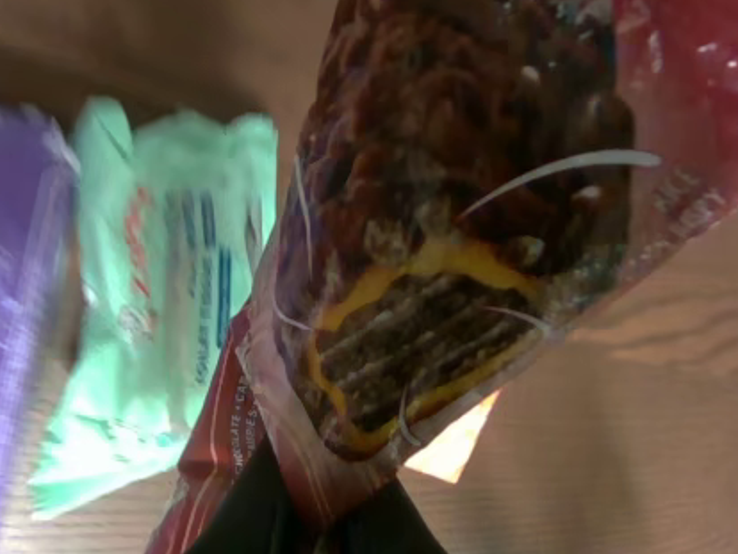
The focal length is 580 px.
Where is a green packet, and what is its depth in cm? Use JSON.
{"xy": [179, 177], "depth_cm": 17.3}
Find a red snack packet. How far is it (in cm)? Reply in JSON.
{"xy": [590, 81], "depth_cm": 6.0}
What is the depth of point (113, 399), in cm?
16.7
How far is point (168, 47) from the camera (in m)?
0.201
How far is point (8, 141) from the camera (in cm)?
13.7
